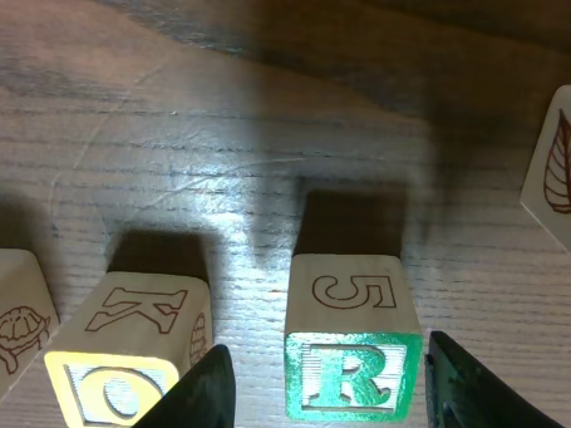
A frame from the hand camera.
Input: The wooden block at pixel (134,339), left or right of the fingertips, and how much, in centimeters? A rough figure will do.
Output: 4 centimetres to the left
